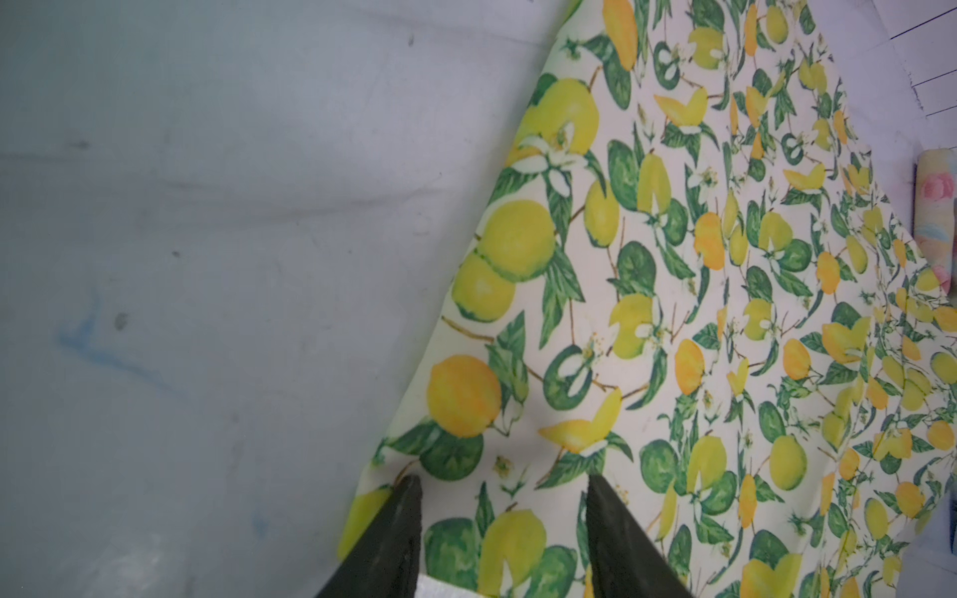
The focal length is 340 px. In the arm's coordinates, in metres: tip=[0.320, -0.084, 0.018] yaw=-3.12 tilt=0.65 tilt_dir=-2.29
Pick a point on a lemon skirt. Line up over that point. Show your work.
Lemon skirt: pixel (696, 333)
Spot straight below the gripper: (486, 487)
Error right in the picture ≈ 0.101 m
Error up in the picture ≈ 0.037 m
Picture right, in the arm's axes = (cos(yaw), sin(yaw)) = (cos(-3.12), sin(-3.12)) = (-1.000, -0.022)
Picture up, in the arm's axes = (-sin(yaw), cos(yaw)) = (0.022, -1.000)
Move = error right × picture right + error up × picture up = 0.101 × (-1.000, -0.022) + 0.037 × (0.022, -1.000) = (-0.100, -0.039) m
New position = tip + move = (0.320, -0.084) + (-0.100, -0.039) = (0.220, -0.123) m
Length of the move = √((-0.100)² + (-0.039)²) = 0.107 m
Lined up before moving (within 0.02 m)? 0.107 ≥ 0.02, so no
